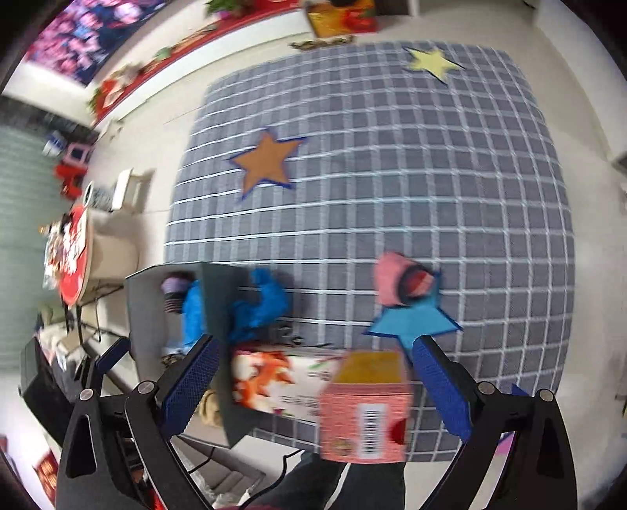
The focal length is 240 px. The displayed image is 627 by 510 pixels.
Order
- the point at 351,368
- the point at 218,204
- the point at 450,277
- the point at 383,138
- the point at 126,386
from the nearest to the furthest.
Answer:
the point at 351,368
the point at 450,277
the point at 383,138
the point at 218,204
the point at 126,386

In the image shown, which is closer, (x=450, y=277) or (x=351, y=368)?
(x=351, y=368)

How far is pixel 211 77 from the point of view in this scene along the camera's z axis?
1208mm

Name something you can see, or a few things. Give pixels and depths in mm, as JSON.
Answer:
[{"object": "grey checked mat", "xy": [391, 176], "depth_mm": 314}, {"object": "pink patterned box", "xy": [365, 415], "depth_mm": 165}]

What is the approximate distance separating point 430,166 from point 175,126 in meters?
1.698

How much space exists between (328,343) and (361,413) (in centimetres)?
16.3

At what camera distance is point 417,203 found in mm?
301

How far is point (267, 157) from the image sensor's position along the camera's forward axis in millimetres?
375

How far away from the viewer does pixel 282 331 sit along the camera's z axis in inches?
13.73

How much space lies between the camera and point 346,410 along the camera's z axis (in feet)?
0.559

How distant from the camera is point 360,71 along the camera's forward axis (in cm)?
33.4

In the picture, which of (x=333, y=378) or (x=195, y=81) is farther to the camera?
(x=195, y=81)

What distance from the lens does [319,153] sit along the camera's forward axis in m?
0.348

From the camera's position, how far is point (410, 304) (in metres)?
0.298

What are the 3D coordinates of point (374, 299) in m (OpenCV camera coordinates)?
(0.079, 0.043, 0.313)

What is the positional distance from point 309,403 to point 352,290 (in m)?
0.159

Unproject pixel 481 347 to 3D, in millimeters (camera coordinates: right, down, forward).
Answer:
(227, 109, 260)

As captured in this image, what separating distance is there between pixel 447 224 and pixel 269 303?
261mm
